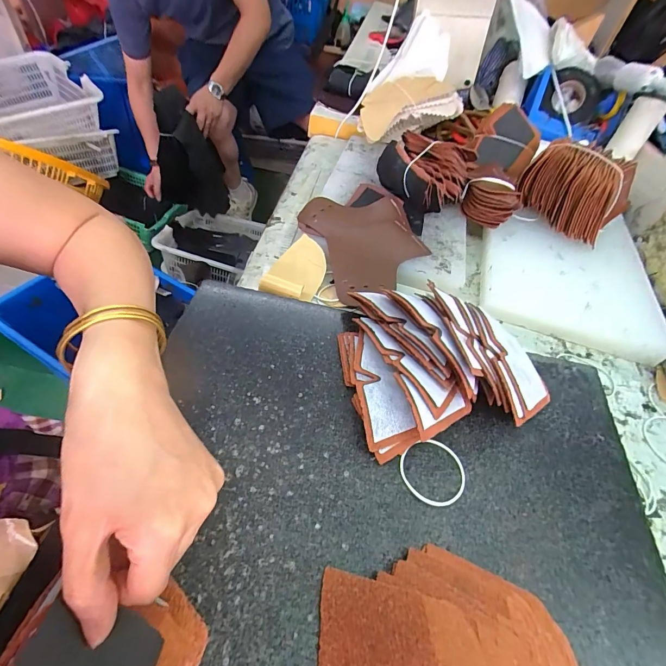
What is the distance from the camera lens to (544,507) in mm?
259

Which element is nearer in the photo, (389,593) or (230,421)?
(389,593)

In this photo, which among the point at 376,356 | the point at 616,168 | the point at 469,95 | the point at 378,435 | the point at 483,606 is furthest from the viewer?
the point at 469,95

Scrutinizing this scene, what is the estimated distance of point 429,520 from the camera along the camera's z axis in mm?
246

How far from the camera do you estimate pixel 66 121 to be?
3.405 feet

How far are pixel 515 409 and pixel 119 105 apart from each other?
4.611 ft

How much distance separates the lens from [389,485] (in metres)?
0.258

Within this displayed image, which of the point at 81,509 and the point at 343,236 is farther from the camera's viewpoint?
the point at 343,236

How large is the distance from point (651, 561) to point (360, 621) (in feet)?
0.678

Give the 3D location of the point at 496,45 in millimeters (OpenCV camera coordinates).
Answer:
(278, -487, 609)

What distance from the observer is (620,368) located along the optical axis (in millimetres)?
379

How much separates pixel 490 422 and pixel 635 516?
0.114 metres

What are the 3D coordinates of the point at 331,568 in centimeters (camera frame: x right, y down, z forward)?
(-0.1, 14.5, 22.0)

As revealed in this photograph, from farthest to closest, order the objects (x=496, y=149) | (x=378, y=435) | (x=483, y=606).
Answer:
(x=496, y=149), (x=378, y=435), (x=483, y=606)

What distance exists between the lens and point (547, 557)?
240 mm

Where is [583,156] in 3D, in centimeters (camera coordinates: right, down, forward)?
(28.9, -20.4, 41.4)

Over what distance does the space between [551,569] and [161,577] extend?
23.7 centimetres

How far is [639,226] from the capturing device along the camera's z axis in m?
0.518

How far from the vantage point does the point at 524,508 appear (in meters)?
0.258

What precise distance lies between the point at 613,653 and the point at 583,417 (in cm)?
16.0

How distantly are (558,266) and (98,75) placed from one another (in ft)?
4.420

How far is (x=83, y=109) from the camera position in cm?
100.6

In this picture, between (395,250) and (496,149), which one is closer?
(395,250)
